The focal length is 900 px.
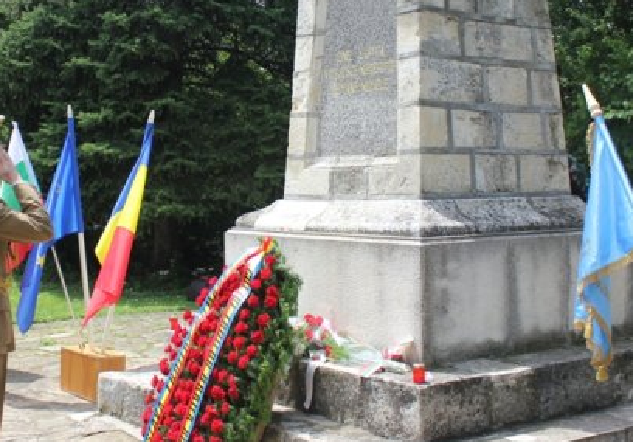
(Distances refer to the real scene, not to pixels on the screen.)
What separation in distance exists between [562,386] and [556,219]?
1045mm

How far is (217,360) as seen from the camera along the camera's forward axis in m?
4.60

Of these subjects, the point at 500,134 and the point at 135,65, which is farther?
the point at 135,65

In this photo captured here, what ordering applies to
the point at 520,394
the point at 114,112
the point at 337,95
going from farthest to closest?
1. the point at 114,112
2. the point at 337,95
3. the point at 520,394

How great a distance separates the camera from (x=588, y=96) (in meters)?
4.35

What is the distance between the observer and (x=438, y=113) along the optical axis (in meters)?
5.24

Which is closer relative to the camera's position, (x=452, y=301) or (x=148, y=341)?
(x=452, y=301)

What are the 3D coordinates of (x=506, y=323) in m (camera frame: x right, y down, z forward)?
(1.05, 0.56, 5.25)

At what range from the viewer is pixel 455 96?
5333 millimetres

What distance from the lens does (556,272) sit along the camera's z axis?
217 inches

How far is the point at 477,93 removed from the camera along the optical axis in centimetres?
547

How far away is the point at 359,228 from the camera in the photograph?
17.1 ft

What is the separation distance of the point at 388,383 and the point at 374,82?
190 centimetres

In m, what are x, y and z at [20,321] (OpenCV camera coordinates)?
(-2.58, 0.89, 7.72)

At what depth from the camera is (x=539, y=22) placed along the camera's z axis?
5888 millimetres

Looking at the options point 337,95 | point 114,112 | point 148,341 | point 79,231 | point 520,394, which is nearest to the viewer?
point 520,394

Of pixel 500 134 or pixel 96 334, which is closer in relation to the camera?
pixel 500 134

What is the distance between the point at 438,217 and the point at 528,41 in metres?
1.52

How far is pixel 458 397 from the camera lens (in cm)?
461

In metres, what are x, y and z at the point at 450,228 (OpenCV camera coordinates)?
(0.72, 0.04, 5.00)

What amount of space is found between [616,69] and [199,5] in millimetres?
6019

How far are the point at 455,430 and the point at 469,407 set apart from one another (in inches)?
5.7

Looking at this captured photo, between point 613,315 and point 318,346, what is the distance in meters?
1.96
